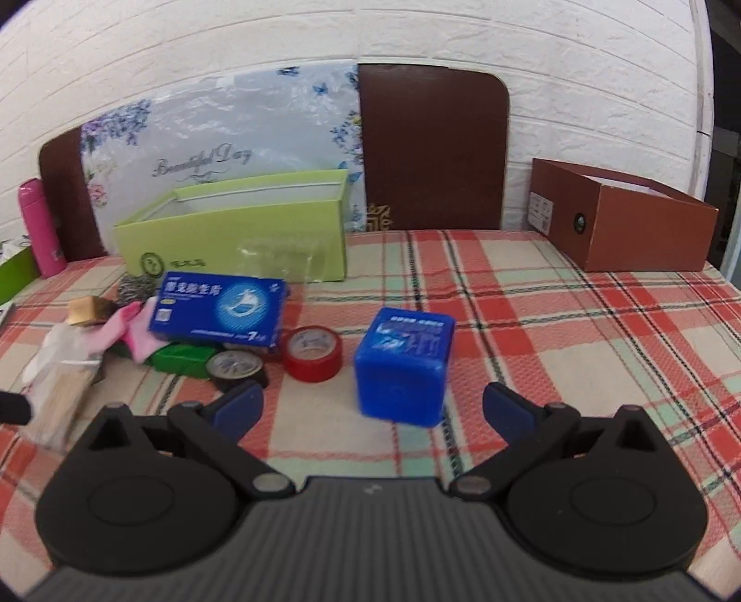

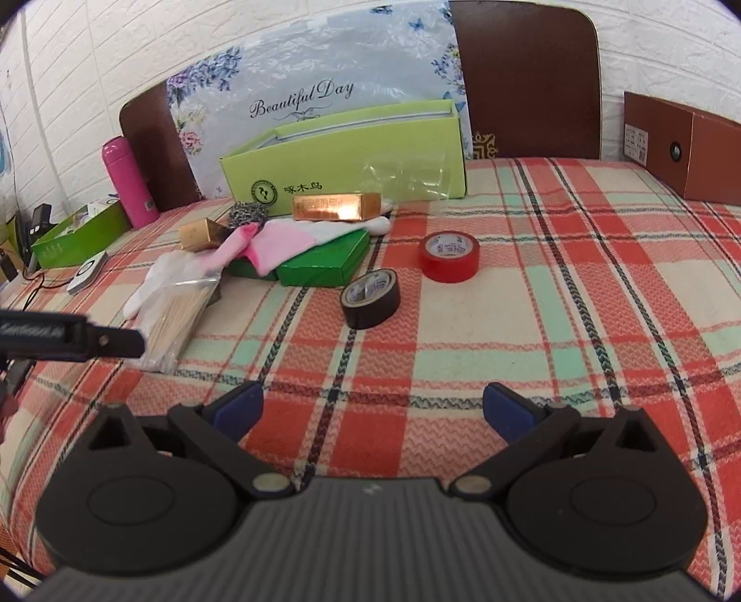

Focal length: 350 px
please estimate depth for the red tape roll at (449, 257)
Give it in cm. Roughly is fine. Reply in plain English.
About 24 cm.
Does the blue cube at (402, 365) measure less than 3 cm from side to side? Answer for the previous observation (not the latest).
no
